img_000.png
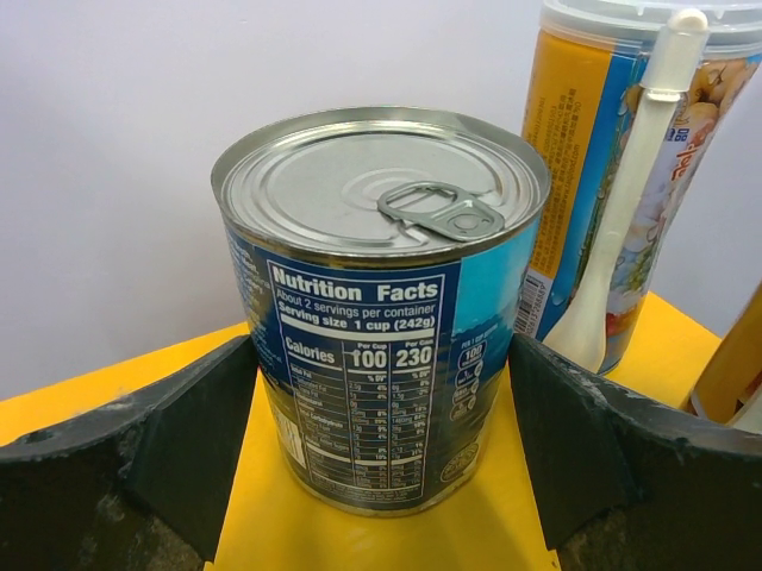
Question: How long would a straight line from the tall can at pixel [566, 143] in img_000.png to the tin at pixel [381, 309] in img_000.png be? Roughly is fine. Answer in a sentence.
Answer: The distance separating the tall can at pixel [566, 143] in img_000.png and the tin at pixel [381, 309] in img_000.png is roughly 0.09 m.

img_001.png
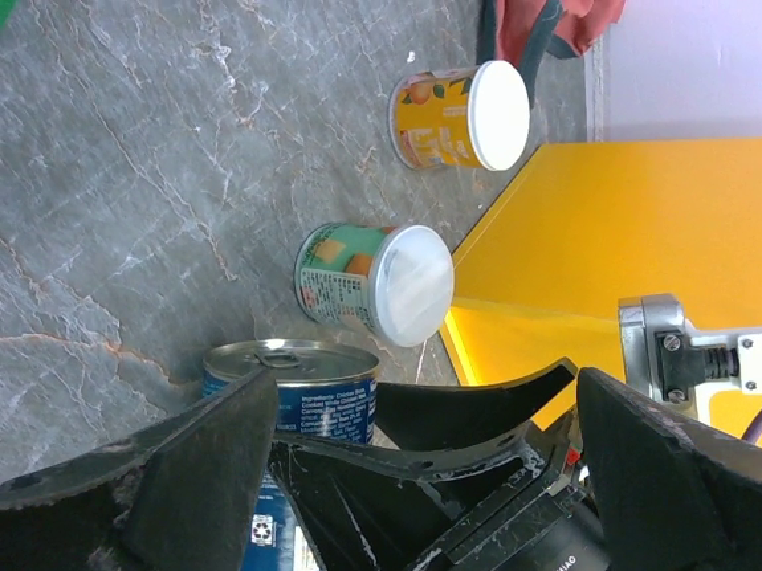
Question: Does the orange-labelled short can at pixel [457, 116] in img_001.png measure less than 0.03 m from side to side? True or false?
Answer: false

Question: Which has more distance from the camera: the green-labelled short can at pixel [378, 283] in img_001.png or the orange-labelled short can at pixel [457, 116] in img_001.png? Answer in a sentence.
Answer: Measured from the camera, the farther of the orange-labelled short can at pixel [457, 116] in img_001.png and the green-labelled short can at pixel [378, 283] in img_001.png is the orange-labelled short can.

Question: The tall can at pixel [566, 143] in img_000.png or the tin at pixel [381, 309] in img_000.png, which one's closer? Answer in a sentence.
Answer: The nearer to the camera, of the tin at pixel [381, 309] in img_000.png and the tall can at pixel [566, 143] in img_000.png, is the tin.

